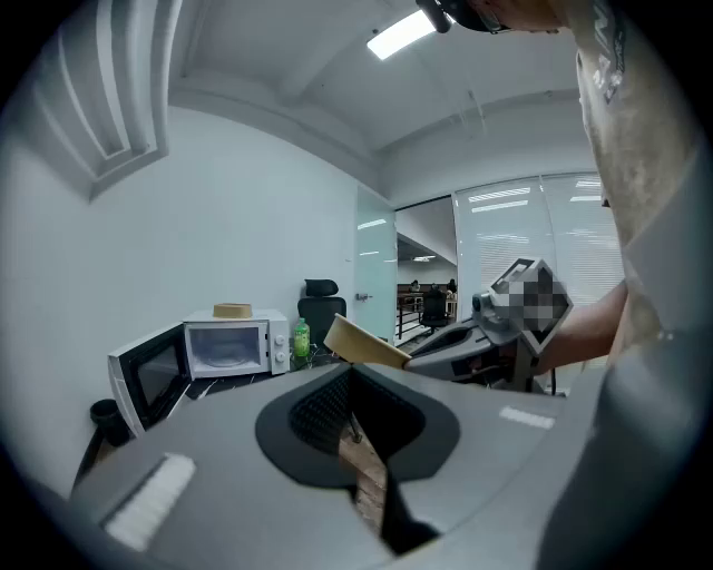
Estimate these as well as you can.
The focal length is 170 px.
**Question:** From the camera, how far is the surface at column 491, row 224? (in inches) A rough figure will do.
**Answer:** 61 inches

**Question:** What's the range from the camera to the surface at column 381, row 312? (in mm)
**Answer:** 2142 millimeters

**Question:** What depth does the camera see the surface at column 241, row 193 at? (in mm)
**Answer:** 1065 millimeters

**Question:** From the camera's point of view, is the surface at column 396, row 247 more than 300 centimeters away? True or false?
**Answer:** false

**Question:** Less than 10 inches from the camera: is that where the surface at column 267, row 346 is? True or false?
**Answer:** false

